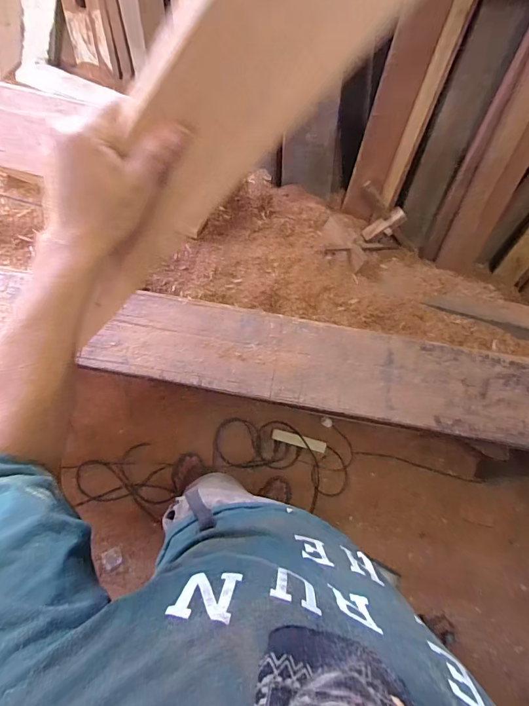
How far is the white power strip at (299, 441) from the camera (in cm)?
152.1
